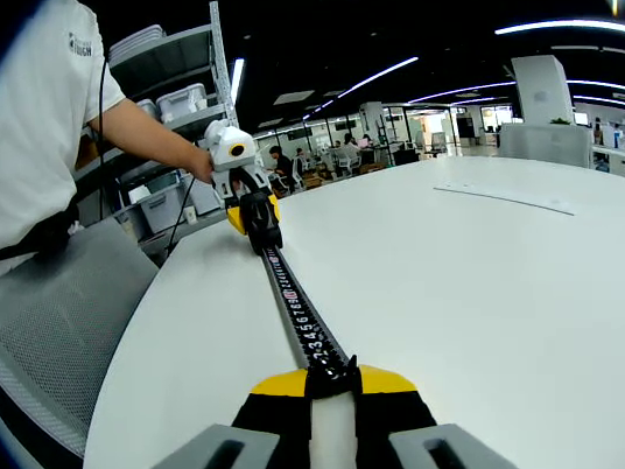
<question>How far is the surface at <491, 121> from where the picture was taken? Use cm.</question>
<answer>About 428.1 cm.</answer>
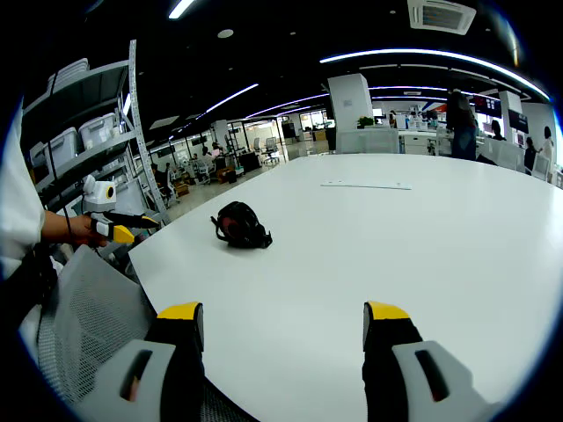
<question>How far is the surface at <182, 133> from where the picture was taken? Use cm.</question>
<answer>About 466.3 cm.</answer>
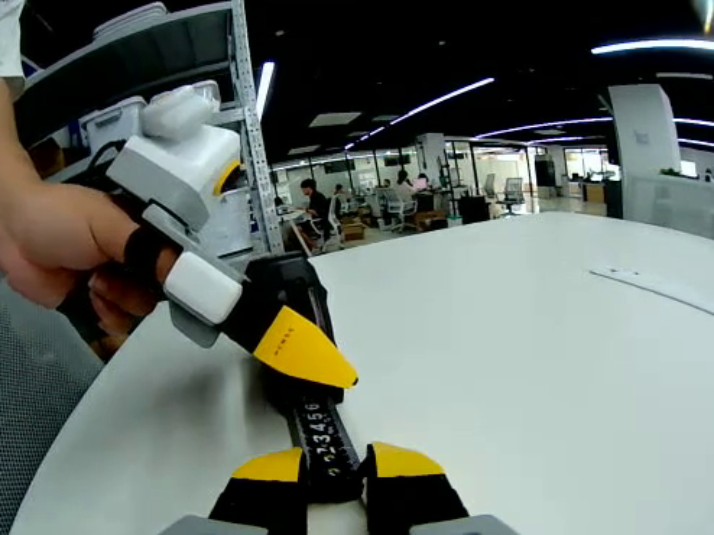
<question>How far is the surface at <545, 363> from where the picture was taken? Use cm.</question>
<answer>About 16.2 cm.</answer>
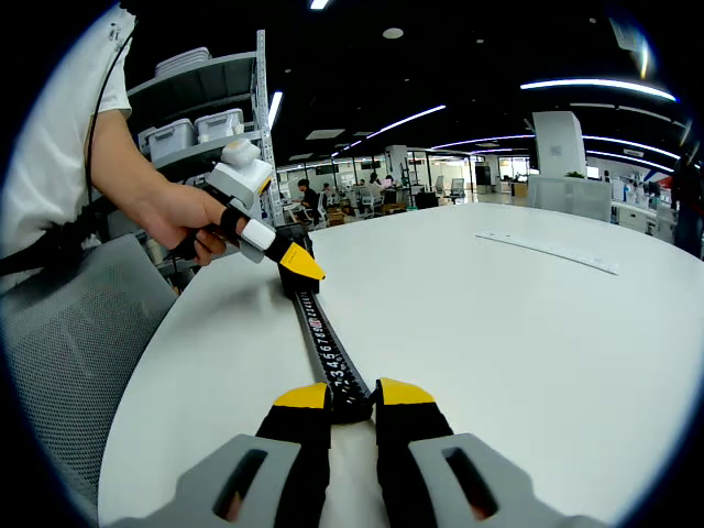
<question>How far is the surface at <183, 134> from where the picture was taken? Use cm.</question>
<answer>About 85.3 cm.</answer>
